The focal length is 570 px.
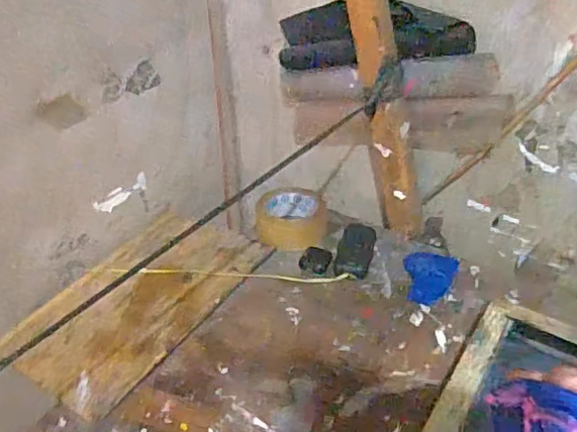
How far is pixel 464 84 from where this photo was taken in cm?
73.8

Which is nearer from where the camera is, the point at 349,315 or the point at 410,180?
the point at 349,315

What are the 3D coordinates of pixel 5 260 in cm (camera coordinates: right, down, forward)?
(-40.0, 6.4, 80.3)

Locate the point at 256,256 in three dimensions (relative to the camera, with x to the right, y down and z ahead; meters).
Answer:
(-0.049, 0.062, 0.856)

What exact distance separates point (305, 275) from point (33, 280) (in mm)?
402

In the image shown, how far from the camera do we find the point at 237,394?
26.63 inches

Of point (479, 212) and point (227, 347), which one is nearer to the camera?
point (227, 347)

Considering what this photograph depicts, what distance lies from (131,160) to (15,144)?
7.22 inches

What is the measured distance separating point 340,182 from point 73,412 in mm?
553

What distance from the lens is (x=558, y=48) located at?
66.3 cm

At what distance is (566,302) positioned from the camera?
80.5cm

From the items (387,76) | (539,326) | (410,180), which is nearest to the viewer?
(539,326)

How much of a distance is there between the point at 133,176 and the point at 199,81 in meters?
0.197

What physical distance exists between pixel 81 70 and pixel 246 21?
0.922 feet

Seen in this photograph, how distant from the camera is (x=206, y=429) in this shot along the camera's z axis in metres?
0.638

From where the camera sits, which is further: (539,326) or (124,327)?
(124,327)

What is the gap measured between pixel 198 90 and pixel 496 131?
1.612 ft

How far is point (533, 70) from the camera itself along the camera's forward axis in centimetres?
69.0

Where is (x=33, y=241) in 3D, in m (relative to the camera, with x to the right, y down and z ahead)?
(-0.370, 0.037, 0.826)

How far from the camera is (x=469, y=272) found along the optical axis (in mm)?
807

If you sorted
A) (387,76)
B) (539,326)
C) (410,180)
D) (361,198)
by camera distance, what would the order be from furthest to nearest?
(361,198)
(410,180)
(387,76)
(539,326)

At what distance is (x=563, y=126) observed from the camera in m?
0.704

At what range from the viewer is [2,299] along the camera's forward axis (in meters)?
0.808
